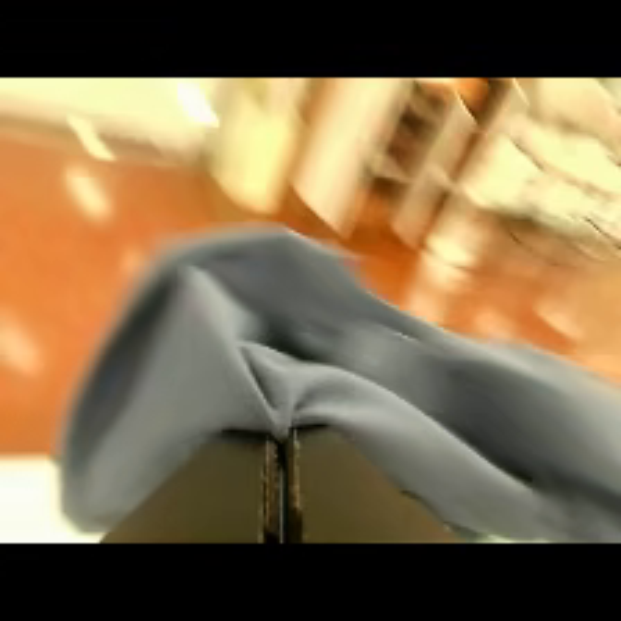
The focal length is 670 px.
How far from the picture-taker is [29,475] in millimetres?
738
